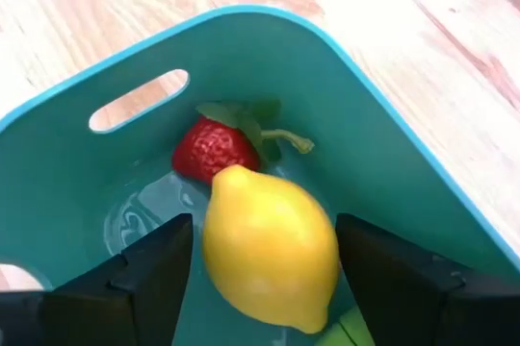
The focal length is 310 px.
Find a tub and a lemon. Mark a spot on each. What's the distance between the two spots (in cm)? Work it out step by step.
Tub: pixel (35, 183), depth ~ 8.9 cm
Lemon: pixel (268, 244), depth ~ 9.2 cm
Gap in the image plane ~ 7.0 cm
Depth gap = 9.2 - 8.9 = 0.3 cm
Total distance = sqrt(gap in the image plane**2 + depth gap**2) = sqrt(7.0**2 + 0.3**2) = 7.0 cm
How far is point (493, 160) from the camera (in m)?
0.15
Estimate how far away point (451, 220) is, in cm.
8.5
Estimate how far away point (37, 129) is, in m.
0.08
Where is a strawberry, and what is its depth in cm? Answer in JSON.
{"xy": [209, 149], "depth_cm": 11.9}
